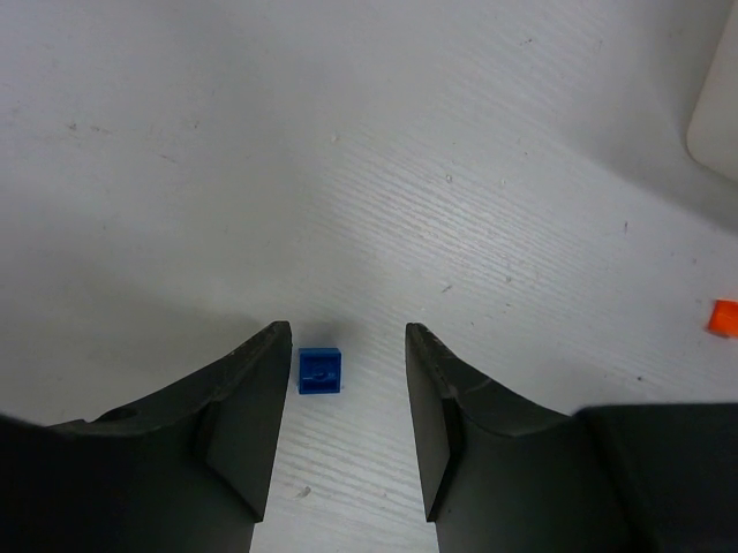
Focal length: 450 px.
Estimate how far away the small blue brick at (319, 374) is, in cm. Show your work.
Real span ≈ 1.8 cm
Edge pixels: (319, 348), (319, 393)
Apparent span = 393 − 348 = 45 px
Distance from the camera = focal length × real span ÷ apparent span = 450 × 1.8 ÷ 45 = 18.0 cm
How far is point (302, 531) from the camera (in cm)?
18.3
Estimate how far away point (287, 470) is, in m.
0.18
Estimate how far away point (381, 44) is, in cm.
17.5
